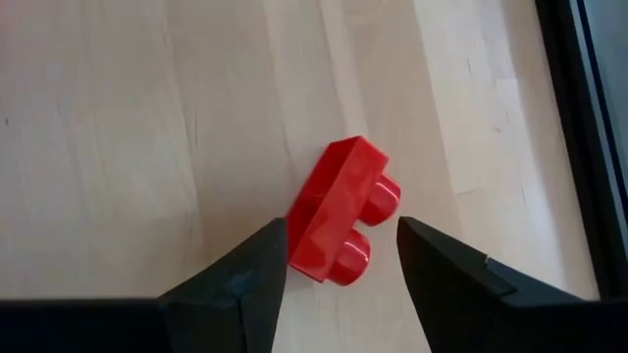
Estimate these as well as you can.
What size is the red block along its longest edge? Tell me briefly.
Answer:
Lengthwise, the red block comes in at around 6.3 centimetres.
How wide is the red block from the gripper's point of view? Tell me briefly.
Answer:
The physical width of the red block comes out to 3.9 centimetres.
